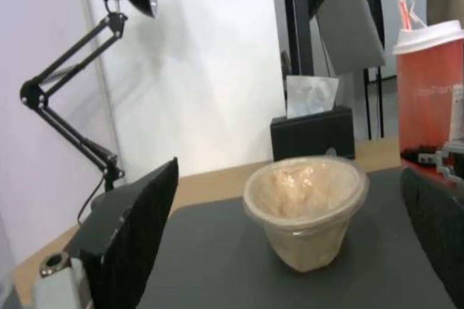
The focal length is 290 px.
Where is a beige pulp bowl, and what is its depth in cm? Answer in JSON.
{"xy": [305, 200], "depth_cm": 42.7}
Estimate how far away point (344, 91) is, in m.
2.77
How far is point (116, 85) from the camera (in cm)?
84.3
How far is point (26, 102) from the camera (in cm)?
65.4
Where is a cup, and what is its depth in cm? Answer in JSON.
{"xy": [429, 52], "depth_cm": 35.6}
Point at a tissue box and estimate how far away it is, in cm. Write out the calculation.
Location: (308, 135)
Endpoints: (270, 134), (353, 133)
Apparent span = √((353 − 270)² + (134 − 133)²) = 83 px
Real span ≈ 19.3 cm
Depth = focal length × real span ÷ apparent span = 290 × 19.3 ÷ 83 = 67.4 cm
